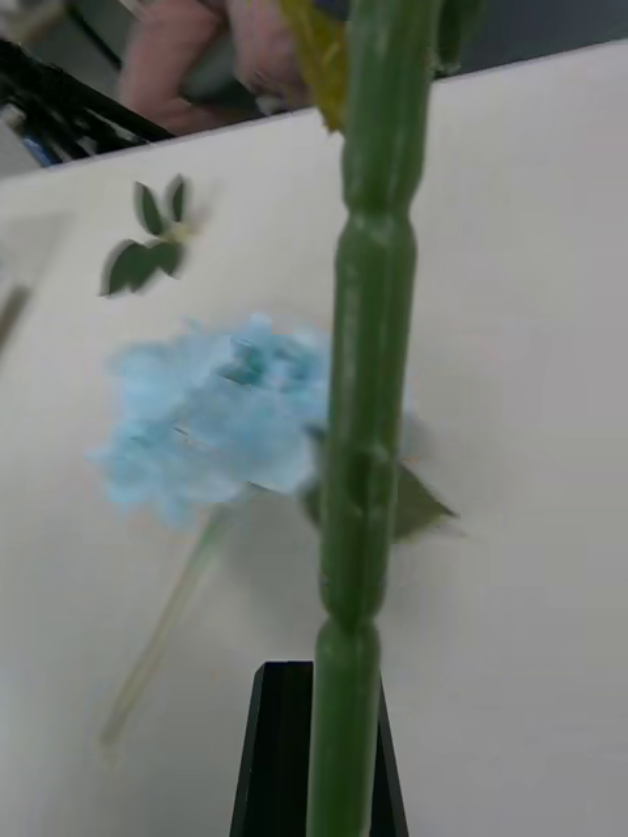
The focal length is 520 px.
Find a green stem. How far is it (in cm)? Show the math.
Position in the image: (144, 670)
Opposite edges: (103, 747), (228, 505)
Apparent span = √((228 - 103)² + (747 - 505)²) = 272 px
Real span ≈ 17.3 cm
Distance from the camera = focal length × real span / apparent span = 520 × 17.3 / 272 = 33.1 cm
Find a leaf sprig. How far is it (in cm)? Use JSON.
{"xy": [127, 266], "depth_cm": 52.5}
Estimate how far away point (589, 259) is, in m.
0.269
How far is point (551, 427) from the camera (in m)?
0.249
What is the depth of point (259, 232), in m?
0.439
